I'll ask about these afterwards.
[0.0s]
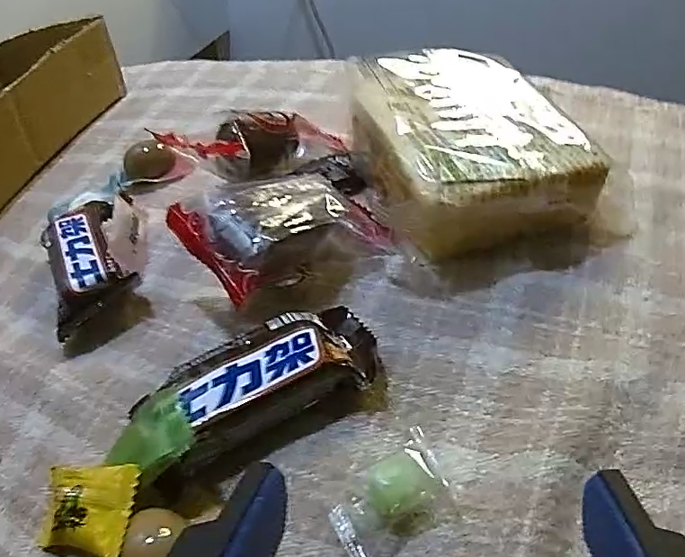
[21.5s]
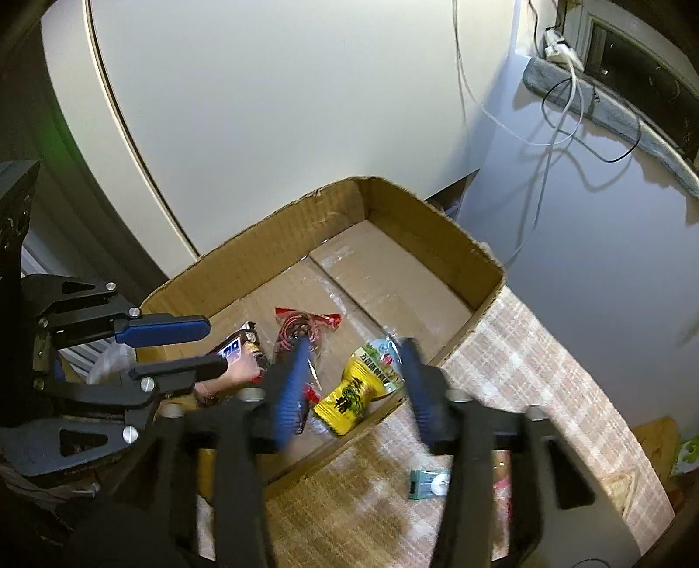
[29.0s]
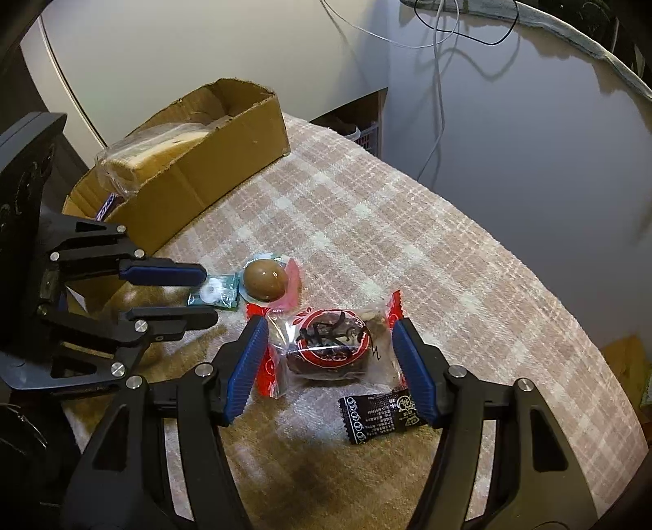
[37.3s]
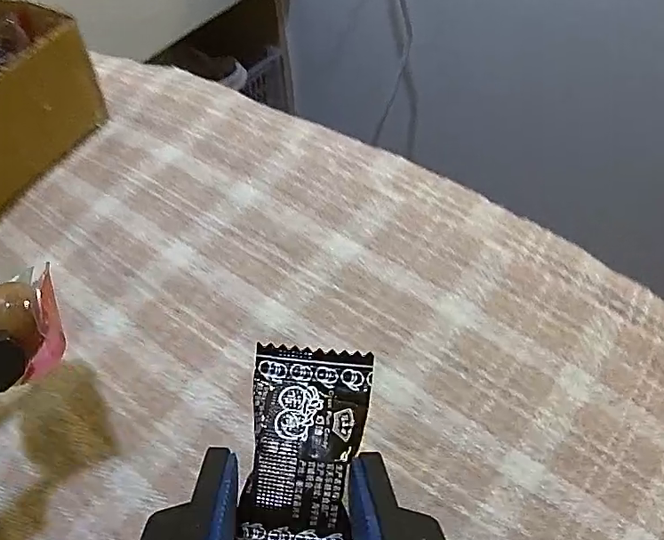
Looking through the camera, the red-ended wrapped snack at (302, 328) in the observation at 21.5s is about 19 centimeters away.
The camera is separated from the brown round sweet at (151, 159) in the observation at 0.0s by 28 centimeters.
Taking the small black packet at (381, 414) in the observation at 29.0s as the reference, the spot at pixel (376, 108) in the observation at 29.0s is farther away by 51 centimeters.
